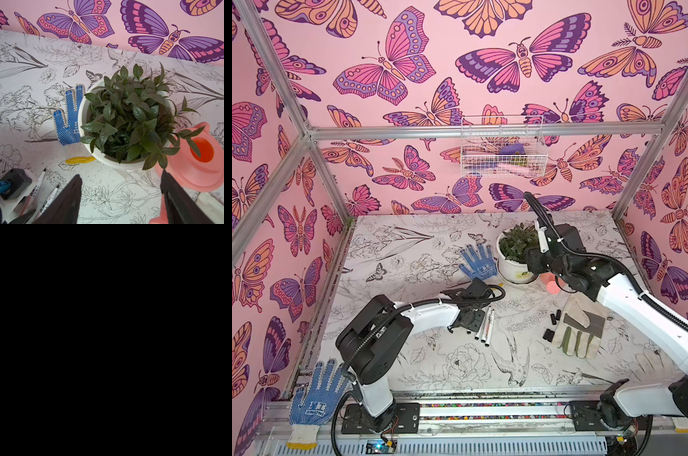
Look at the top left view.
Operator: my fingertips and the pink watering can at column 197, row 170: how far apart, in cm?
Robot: 16.4 cm
